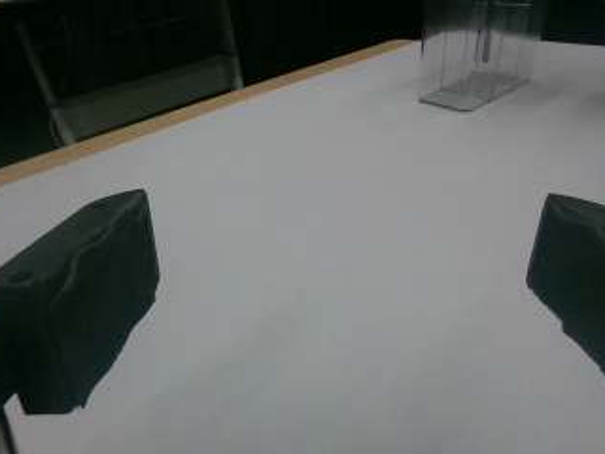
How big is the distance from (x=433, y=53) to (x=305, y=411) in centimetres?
35.1

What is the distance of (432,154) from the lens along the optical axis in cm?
32.7

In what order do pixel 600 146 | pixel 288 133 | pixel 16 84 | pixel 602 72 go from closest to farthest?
pixel 600 146, pixel 288 133, pixel 602 72, pixel 16 84

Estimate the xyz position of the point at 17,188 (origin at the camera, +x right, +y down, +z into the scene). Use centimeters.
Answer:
(-23.6, -3.2, 34.5)

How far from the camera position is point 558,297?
0.279ft

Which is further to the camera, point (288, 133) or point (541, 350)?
point (288, 133)

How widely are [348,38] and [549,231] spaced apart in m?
1.584

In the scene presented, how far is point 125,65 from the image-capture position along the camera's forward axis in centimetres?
170.0

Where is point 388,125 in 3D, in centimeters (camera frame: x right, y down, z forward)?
(8.1, -9.5, 38.2)

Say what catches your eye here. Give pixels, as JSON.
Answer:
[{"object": "clear box", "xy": [479, 57]}]

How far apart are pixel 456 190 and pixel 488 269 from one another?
82 mm

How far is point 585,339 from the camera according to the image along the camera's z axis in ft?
0.257

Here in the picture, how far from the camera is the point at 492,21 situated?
0.353m

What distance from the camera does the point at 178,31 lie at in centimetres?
176.0

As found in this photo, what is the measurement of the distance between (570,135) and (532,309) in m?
0.217

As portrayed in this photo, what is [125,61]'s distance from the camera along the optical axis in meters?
1.694

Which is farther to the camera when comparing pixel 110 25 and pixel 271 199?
pixel 110 25

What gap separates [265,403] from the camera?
6.49 inches
